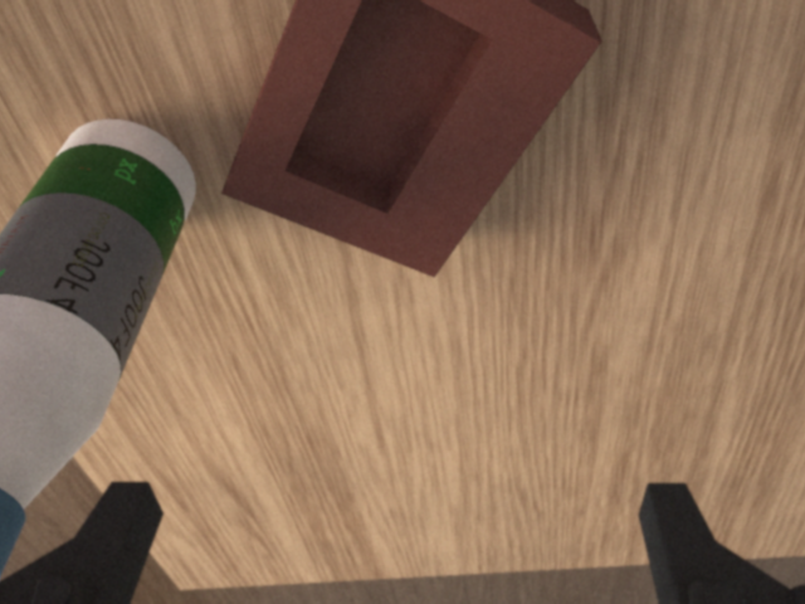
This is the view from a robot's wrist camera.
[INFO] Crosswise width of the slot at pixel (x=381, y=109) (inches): 1.4
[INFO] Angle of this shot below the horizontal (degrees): 46
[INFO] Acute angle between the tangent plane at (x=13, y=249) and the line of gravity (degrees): 0
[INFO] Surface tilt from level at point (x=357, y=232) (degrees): 0
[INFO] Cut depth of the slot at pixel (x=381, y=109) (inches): 0.5
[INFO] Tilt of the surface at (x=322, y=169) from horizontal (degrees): 90
